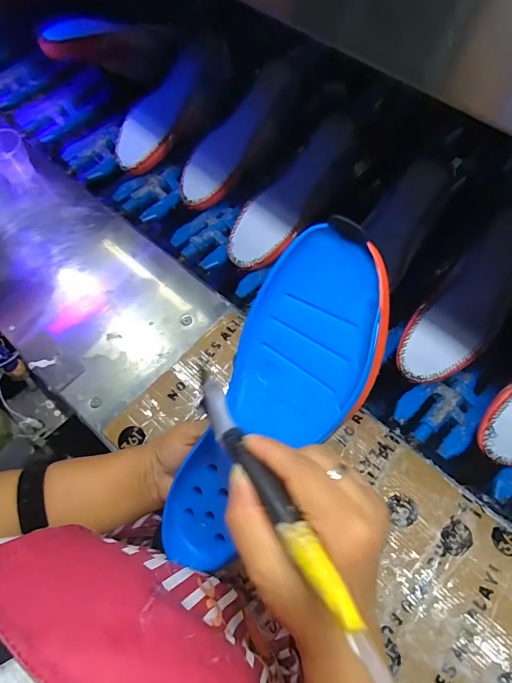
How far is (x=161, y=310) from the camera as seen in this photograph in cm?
56.5

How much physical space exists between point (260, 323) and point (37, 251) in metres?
0.48

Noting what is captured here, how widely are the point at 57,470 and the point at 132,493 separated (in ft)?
0.22

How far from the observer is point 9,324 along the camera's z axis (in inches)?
22.53

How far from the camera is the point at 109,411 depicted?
505mm

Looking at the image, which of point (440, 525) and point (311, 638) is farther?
point (440, 525)

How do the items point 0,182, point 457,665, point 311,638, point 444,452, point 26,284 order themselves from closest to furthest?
point 311,638, point 457,665, point 444,452, point 26,284, point 0,182

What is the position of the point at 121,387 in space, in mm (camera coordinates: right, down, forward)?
(-168, 61, 517)

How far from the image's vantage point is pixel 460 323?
1.634ft

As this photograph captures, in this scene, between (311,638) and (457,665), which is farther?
(457,665)

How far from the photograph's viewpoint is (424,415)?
1.626 ft

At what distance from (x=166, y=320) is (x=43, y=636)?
422 mm

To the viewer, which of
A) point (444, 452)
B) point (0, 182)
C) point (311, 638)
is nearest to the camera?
point (311, 638)

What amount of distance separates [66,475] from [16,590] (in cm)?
17.2

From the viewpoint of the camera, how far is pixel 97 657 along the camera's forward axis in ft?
0.55

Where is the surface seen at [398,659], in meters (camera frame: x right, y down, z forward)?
(0.135, 0.303, 0.345)

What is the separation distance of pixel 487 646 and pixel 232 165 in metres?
0.69

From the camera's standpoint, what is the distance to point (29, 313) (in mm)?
580

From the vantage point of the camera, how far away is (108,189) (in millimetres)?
731

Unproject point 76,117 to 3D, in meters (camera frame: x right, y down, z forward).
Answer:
(-0.319, -0.389, 0.816)

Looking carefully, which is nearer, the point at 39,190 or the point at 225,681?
the point at 225,681

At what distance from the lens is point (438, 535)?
394 millimetres

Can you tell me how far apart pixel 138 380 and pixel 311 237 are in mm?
325
